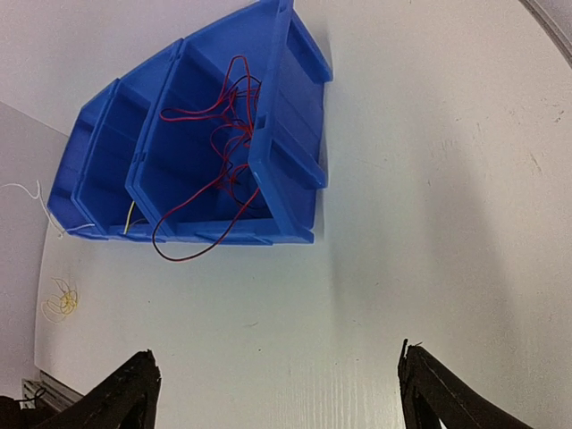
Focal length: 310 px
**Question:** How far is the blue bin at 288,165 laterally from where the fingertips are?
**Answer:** Right 9mm

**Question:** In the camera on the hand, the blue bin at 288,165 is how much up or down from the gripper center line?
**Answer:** Up 17mm

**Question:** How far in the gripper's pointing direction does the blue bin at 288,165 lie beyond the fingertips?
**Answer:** Approx. 170mm

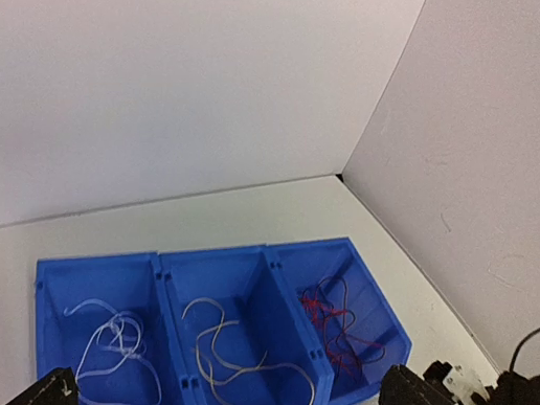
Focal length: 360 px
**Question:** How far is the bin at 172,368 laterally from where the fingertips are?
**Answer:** Left 60mm

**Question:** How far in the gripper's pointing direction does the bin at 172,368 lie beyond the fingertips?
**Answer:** Approx. 180mm

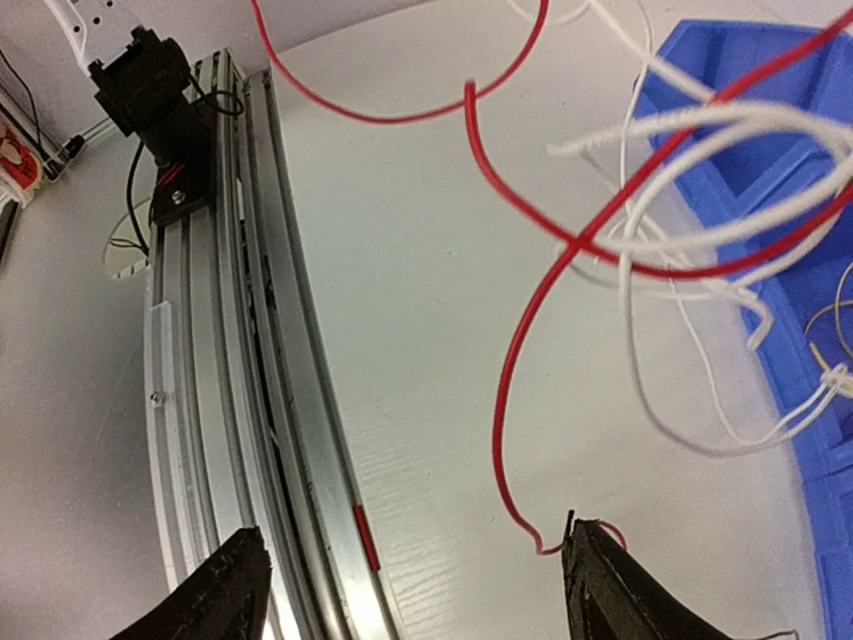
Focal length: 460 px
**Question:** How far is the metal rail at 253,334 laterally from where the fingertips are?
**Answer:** Left 116mm

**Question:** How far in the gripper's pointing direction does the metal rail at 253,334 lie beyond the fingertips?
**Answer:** Approx. 223mm

